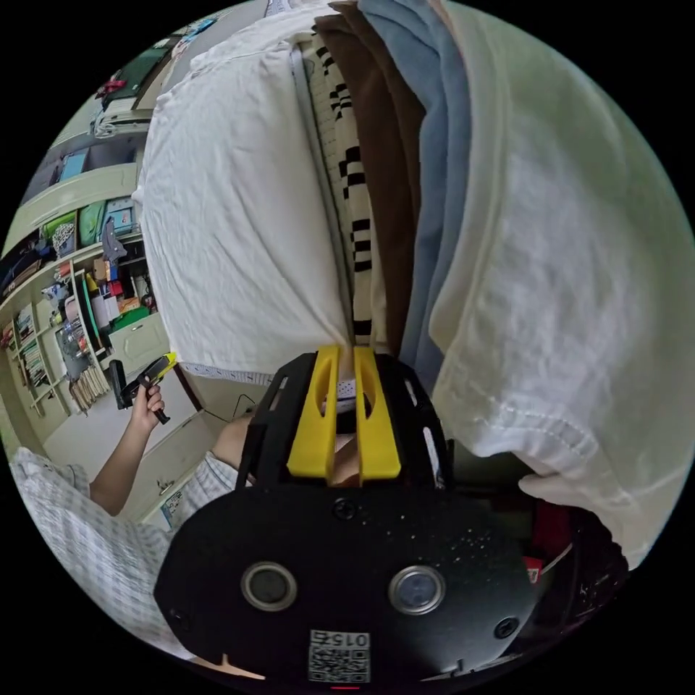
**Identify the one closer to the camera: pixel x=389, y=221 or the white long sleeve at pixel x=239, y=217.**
pixel x=389, y=221

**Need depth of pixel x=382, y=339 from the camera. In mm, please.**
about 219 millimeters

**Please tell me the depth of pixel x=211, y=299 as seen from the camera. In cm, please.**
about 27.4 centimeters

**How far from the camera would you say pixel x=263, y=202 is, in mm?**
about 178 millimeters

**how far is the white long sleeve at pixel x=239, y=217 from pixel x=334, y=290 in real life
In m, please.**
about 0.152 meters

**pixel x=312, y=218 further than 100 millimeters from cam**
yes

